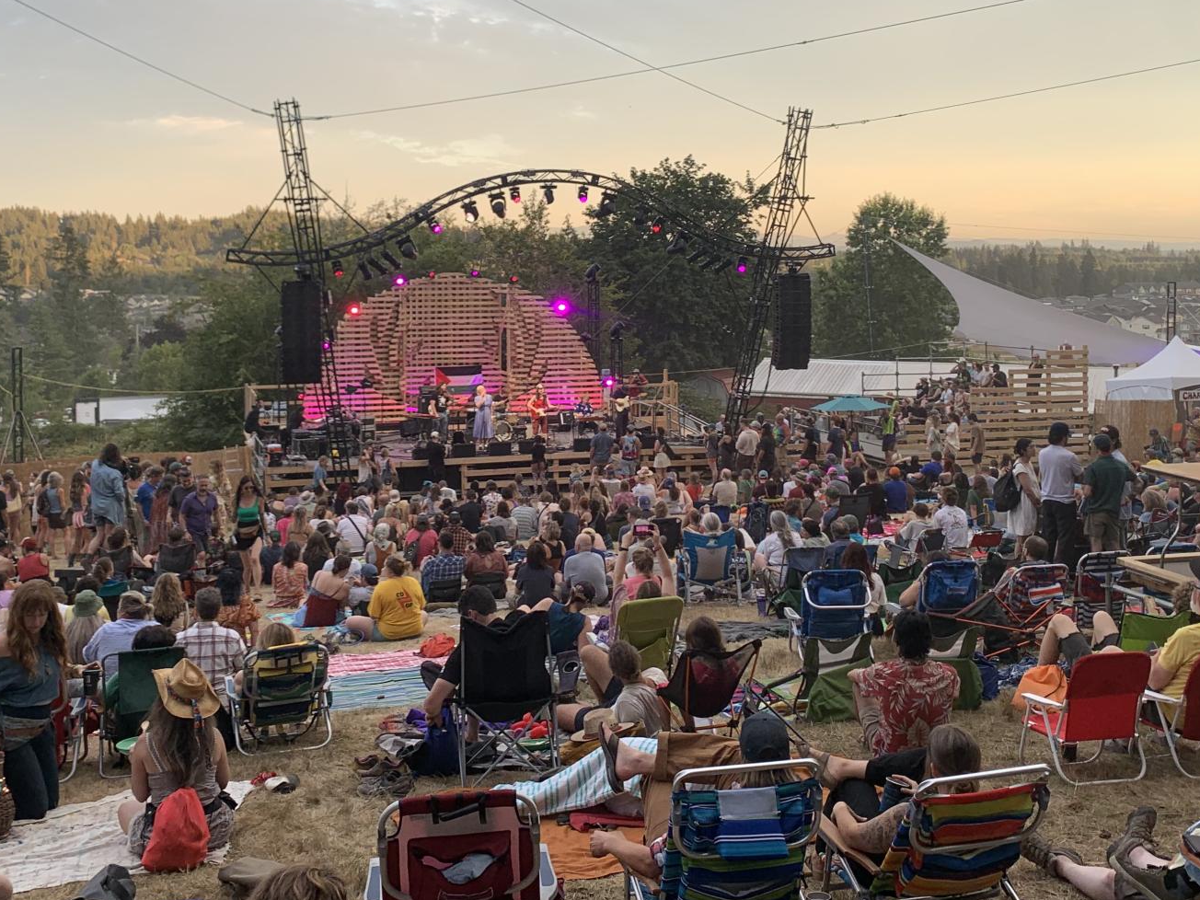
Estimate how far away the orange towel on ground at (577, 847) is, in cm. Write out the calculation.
Endpoints: (543, 819), (601, 878)
Actual size ≈ 33.0 cm
Size in pixels = √((601 − 543)² + (878 − 819)²) = 83 px
Focal length ≈ 1160 px
Distance = focal length × actual size ÷ size in pixels = 1160 × 33.0 ÷ 83 = 461.2 cm
